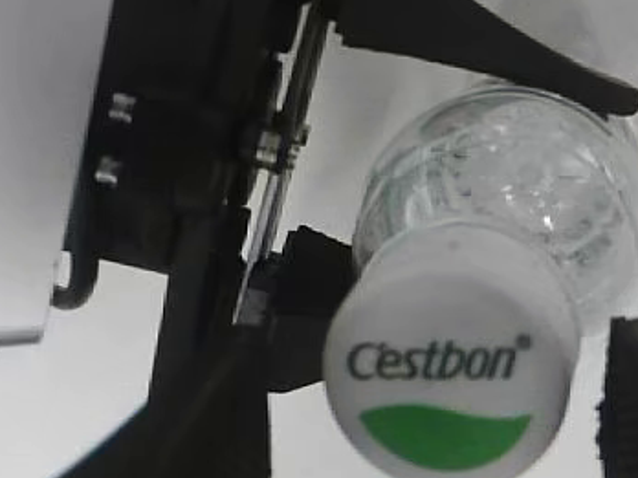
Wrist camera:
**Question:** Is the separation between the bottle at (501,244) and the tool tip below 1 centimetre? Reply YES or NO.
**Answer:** NO

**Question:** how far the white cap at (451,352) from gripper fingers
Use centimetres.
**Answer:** 1.8 centimetres

